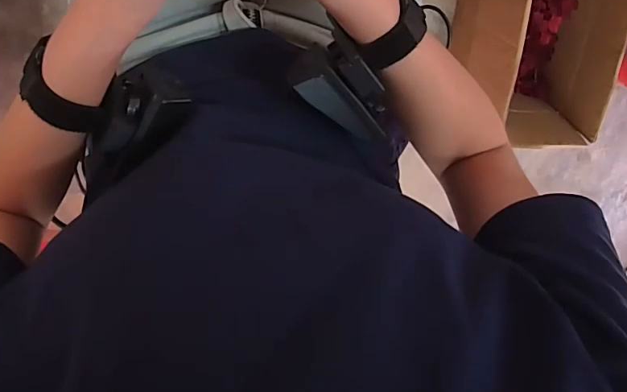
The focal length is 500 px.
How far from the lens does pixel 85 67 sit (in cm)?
21.6

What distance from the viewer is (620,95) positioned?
1.32 metres

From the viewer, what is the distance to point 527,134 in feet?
3.17

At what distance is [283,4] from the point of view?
0.38 metres

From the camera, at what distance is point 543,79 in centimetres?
110.0

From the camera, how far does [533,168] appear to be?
131.2cm

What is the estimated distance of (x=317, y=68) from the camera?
0.27m

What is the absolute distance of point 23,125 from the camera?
0.25m

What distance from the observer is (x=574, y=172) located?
4.746 ft
